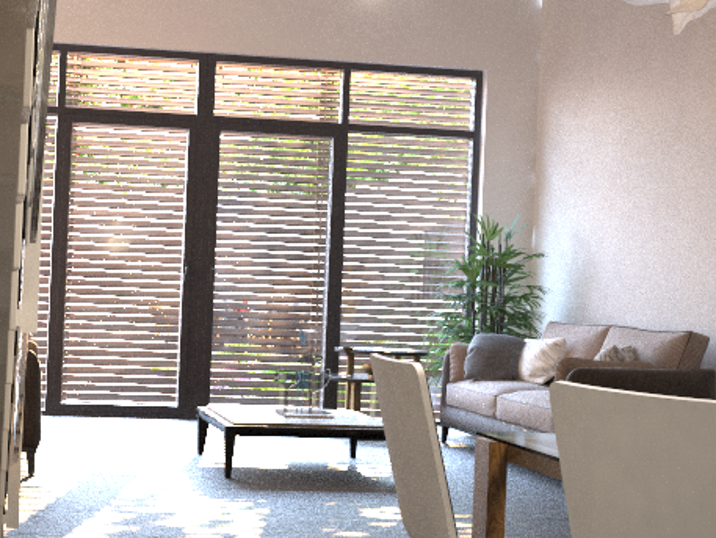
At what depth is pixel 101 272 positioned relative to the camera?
10.8 m

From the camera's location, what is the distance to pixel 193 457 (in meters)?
8.50

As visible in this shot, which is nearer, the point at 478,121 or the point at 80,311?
the point at 80,311

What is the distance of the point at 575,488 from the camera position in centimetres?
243

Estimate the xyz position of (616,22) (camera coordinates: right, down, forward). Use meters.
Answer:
(1.83, -1.76, 10.21)

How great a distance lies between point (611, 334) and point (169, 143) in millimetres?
3880

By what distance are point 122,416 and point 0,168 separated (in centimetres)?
776

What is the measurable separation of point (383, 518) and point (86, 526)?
1457 mm

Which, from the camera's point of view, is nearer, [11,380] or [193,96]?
[11,380]

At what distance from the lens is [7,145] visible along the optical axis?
3232 millimetres

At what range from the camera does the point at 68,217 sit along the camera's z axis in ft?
35.1

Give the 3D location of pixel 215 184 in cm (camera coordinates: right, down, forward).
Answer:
(-113, -67, 1099)

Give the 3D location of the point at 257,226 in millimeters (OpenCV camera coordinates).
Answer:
(-808, -341, 11154)

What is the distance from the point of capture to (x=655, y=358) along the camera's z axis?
27.6 ft

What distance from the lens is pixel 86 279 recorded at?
35.4ft

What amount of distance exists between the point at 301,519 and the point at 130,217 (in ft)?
16.4

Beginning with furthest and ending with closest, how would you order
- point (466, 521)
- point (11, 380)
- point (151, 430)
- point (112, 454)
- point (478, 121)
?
point (478, 121) > point (151, 430) > point (112, 454) > point (466, 521) > point (11, 380)

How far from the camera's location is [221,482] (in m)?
7.47

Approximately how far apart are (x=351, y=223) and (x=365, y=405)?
1485mm

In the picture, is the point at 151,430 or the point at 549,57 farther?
the point at 549,57

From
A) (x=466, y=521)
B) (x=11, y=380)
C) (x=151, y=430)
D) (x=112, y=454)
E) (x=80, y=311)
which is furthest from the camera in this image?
(x=80, y=311)

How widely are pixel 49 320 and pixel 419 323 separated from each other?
302 cm

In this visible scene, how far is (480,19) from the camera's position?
1145cm
